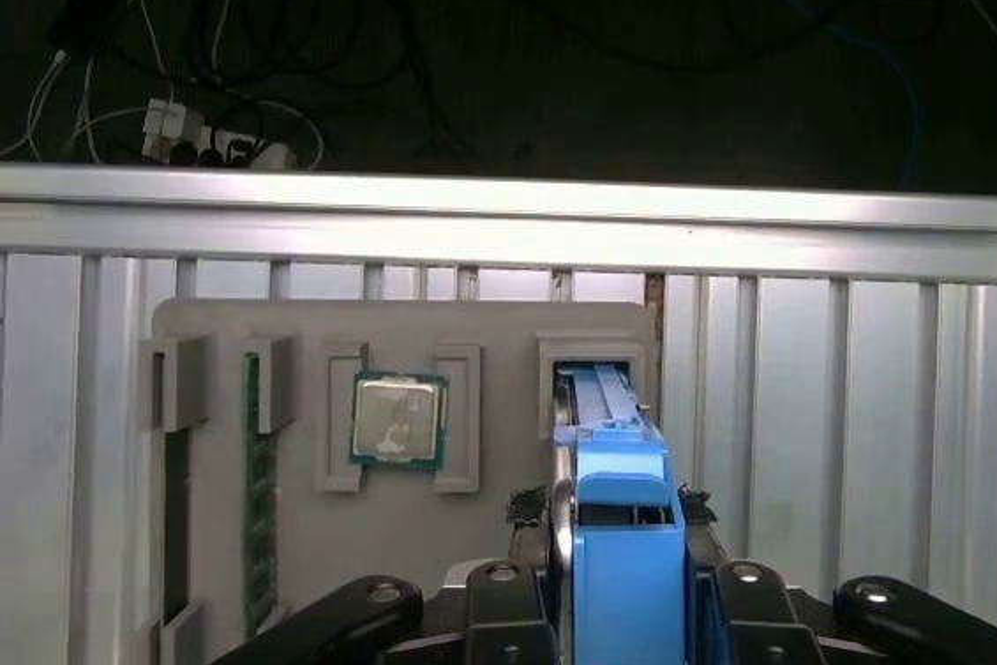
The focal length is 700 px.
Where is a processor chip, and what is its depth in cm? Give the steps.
Pixel: (397, 406)
Endpoints: (354, 417), (442, 422)
Size in the image = sqrt((442 - 354)^2 + (422 - 417)^2) = 88 px
Actual size: about 3.5 cm
Depth = focal length * actual size / size in the image = 700 * 3.5 / 88 = 27.8 cm
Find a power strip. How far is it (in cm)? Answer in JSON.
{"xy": [170, 122], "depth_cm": 104.6}
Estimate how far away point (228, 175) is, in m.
0.292
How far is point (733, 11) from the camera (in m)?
1.113
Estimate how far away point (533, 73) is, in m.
1.106
